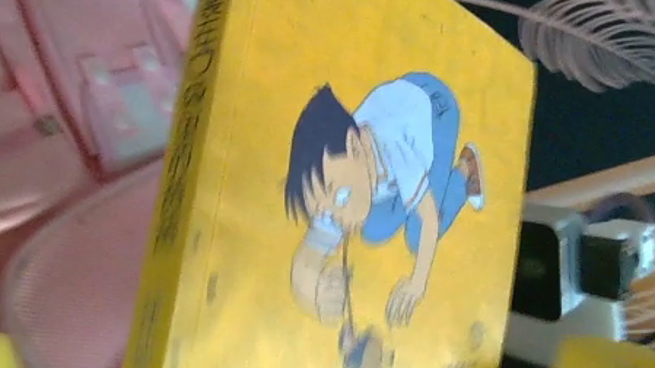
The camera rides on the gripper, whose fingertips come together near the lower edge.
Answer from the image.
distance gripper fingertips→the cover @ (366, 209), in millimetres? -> 70
